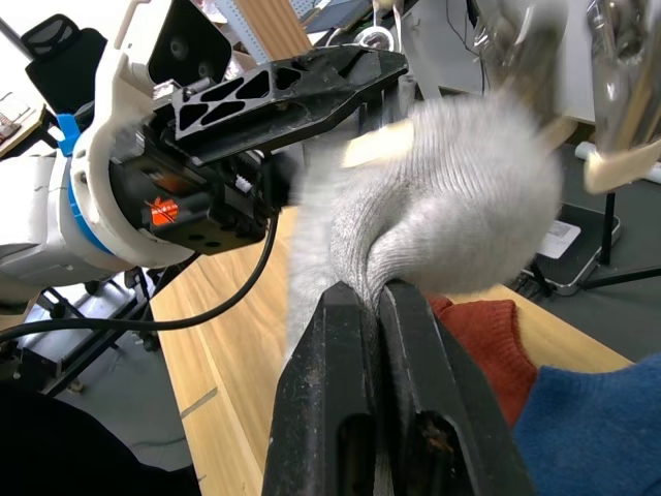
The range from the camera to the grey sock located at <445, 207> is 4 in.
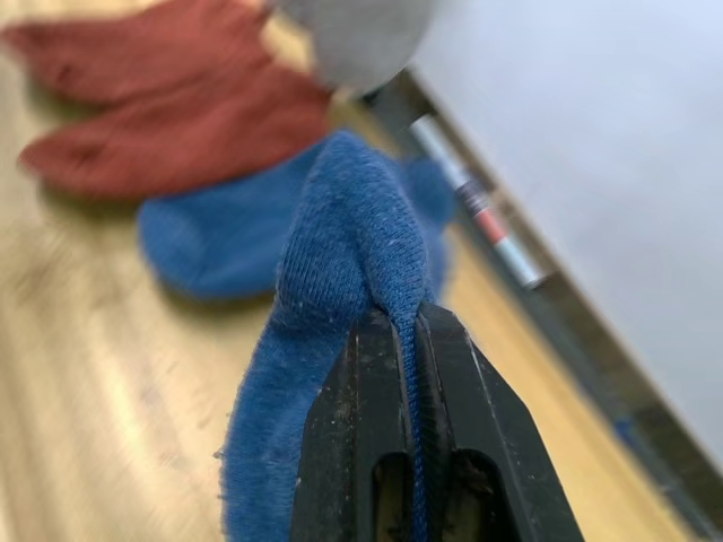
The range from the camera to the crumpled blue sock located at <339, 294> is 4 in.
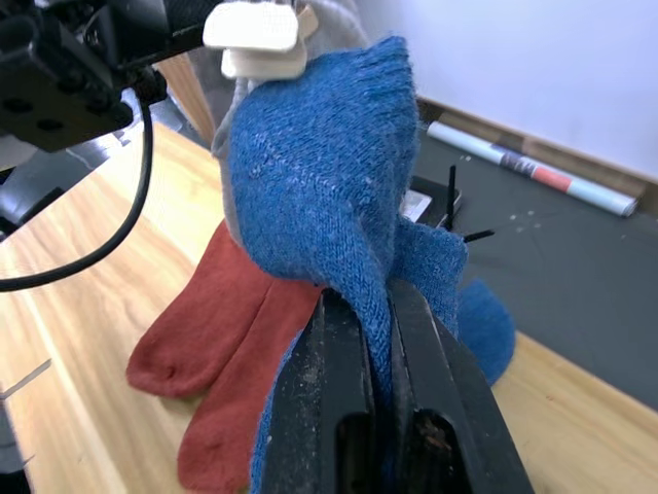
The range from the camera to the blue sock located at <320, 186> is 3 in.
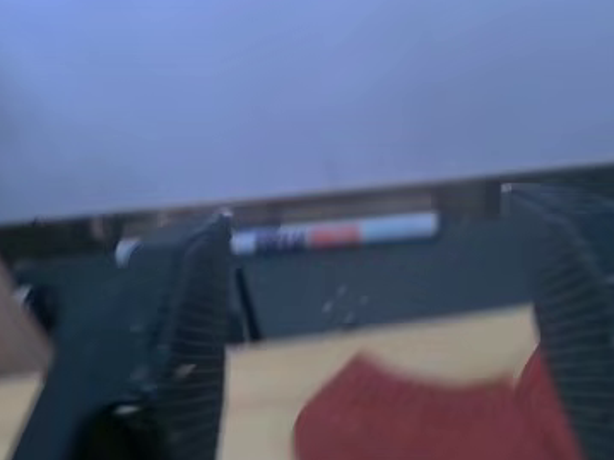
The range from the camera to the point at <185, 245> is 3 in.
